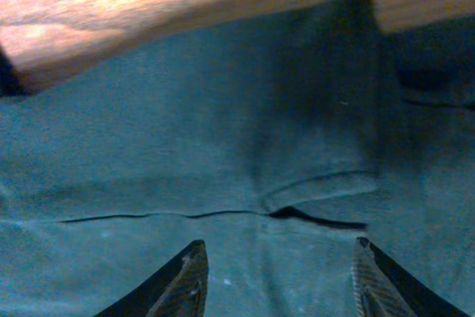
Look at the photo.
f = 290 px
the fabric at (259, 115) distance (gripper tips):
2.8 in
